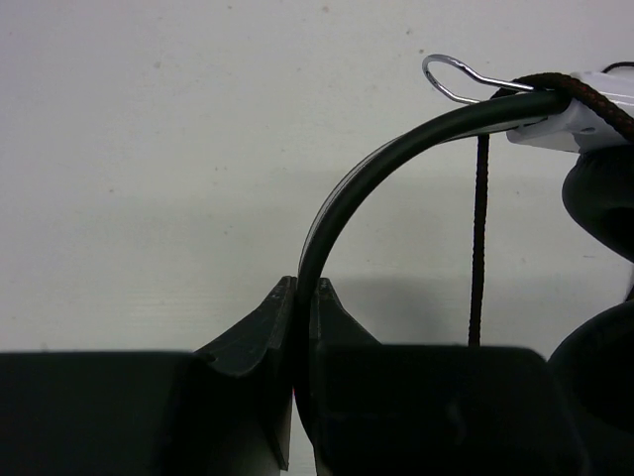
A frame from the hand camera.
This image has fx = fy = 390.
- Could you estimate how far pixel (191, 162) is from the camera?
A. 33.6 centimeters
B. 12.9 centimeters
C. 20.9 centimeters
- A. 33.6 centimeters
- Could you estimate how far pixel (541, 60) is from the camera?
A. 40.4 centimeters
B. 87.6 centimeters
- A. 40.4 centimeters
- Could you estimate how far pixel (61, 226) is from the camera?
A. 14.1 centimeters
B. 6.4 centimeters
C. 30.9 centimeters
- C. 30.9 centimeters
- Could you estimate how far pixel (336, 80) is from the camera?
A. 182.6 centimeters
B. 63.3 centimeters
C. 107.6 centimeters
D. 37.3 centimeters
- D. 37.3 centimeters
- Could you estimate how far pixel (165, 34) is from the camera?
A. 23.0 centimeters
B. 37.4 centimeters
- B. 37.4 centimeters
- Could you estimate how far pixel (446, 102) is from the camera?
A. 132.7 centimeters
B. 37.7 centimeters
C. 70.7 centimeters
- B. 37.7 centimeters
